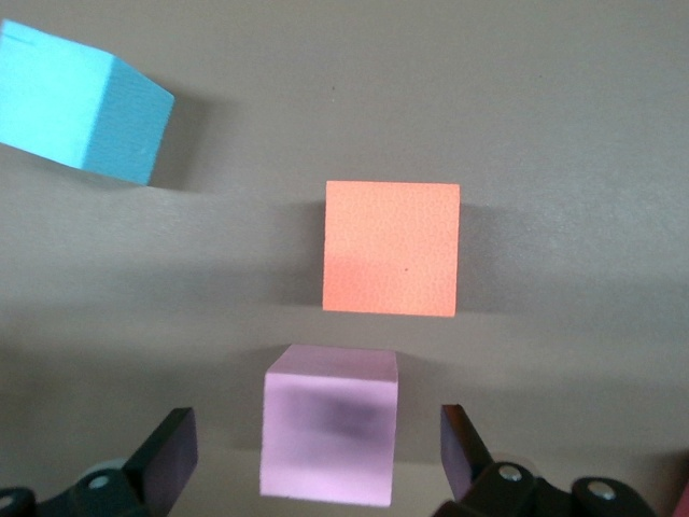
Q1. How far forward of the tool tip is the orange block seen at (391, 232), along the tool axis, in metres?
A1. Around 0.026 m.

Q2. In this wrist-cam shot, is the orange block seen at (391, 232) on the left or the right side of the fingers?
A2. Right.

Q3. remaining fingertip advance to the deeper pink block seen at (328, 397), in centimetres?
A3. Around 2.1 cm.

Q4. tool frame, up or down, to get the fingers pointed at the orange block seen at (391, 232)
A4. Up.

